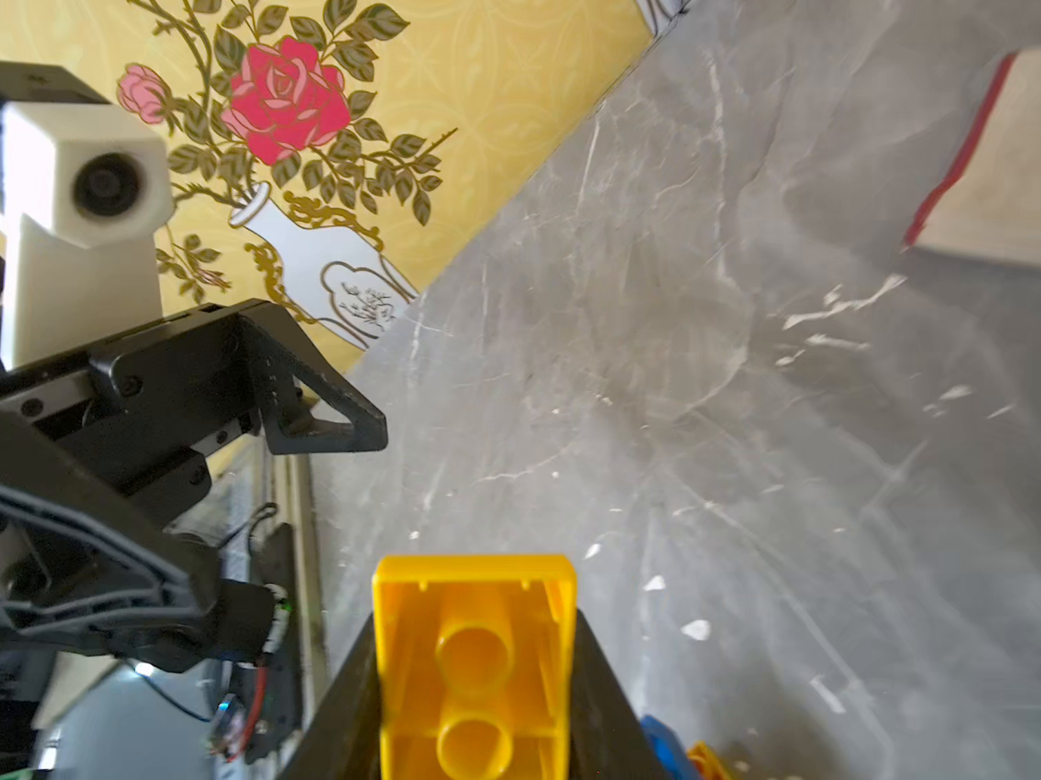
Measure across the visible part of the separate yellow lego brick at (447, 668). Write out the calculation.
Real size ≈ 3.1 cm
Opposite edges: (378, 668), (571, 668)
Size in pixels = 571 - 378 = 193 px
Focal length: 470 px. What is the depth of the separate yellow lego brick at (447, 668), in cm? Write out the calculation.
Depth = focal length × real size / size in pixels = 470 × 3.1 / 193 = 7.5 cm
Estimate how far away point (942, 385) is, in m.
0.232
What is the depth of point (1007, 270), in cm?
23.6
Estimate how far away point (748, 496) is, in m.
0.264
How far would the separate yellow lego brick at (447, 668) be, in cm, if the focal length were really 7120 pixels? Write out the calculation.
Depth = focal length × real size / size in pixels = 7120 × 3.1 / 193 = 114.4 cm
